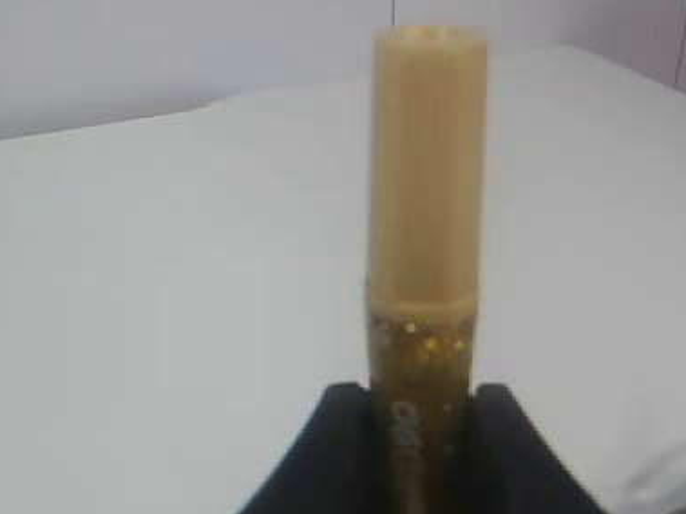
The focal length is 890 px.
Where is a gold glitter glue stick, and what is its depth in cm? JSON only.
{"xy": [428, 171], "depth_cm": 9.7}
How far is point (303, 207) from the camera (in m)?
0.654
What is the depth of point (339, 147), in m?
0.748
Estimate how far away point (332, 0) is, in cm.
85.6
